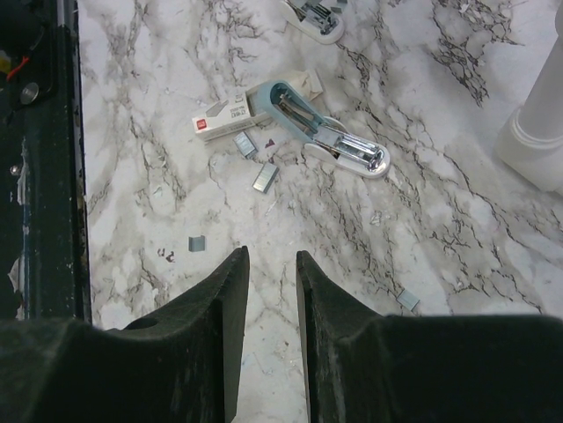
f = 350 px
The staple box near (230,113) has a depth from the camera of 307 millimeters.
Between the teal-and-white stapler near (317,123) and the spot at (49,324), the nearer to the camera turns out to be the spot at (49,324).
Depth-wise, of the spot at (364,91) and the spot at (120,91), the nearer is the spot at (364,91).
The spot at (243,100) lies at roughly 306 millimeters from the camera.
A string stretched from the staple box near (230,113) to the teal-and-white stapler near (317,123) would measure 84 millimeters.
